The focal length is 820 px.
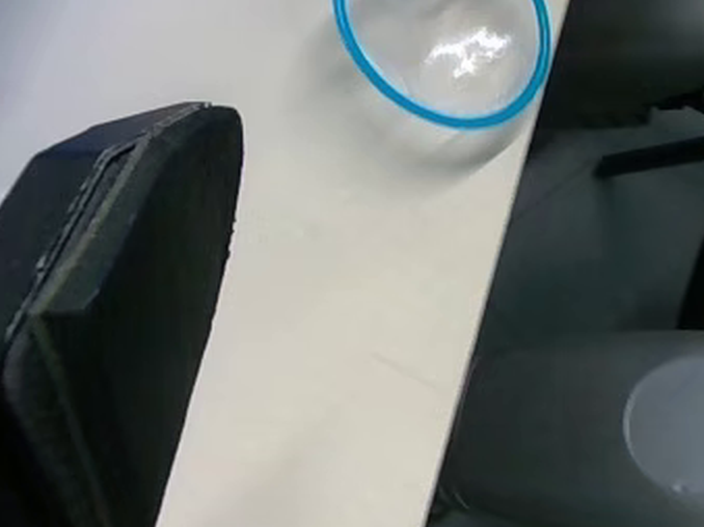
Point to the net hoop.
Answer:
(443, 17)

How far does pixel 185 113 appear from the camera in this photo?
0.09 metres

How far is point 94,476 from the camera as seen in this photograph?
70mm

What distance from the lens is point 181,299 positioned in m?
0.08

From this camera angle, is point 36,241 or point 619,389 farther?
point 619,389

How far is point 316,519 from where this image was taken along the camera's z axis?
0.768ft

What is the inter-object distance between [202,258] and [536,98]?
20.8cm

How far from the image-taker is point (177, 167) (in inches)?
3.07

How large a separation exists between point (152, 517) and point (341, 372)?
0.545ft

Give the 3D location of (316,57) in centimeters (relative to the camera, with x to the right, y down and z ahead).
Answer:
(-1.2, -6.8, 26.6)

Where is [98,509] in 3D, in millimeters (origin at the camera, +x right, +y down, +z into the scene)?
(-20, 20, 72)

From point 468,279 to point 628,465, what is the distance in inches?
6.39

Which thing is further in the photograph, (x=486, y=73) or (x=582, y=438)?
(x=582, y=438)

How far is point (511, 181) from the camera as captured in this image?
10.51 inches

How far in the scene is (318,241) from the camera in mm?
253

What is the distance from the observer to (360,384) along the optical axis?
24.5cm

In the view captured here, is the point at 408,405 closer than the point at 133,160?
No

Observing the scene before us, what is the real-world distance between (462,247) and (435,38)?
0.242 feet
